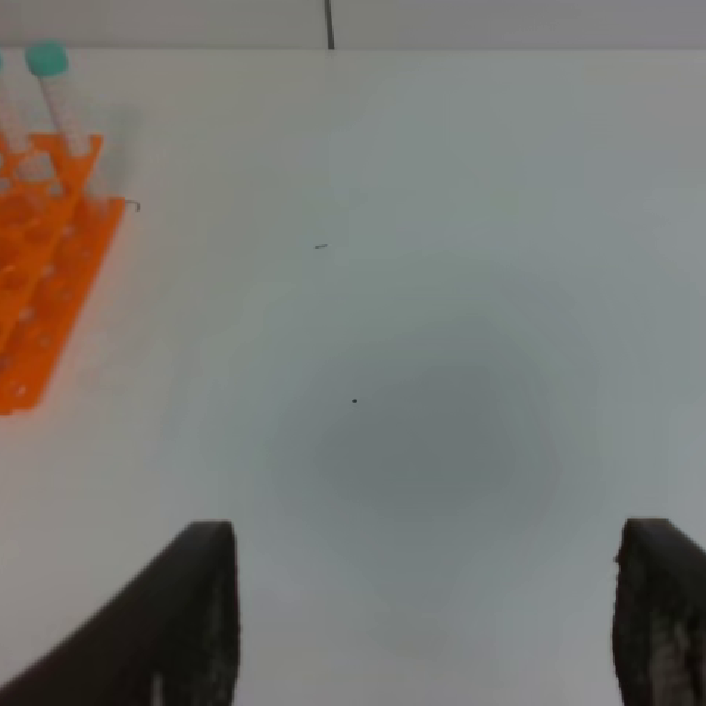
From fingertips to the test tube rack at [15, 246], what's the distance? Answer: around 402 millimeters
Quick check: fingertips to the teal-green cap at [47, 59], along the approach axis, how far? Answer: around 403 millimeters
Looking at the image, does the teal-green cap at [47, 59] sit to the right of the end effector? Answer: no
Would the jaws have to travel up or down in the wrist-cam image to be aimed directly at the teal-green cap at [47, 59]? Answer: up
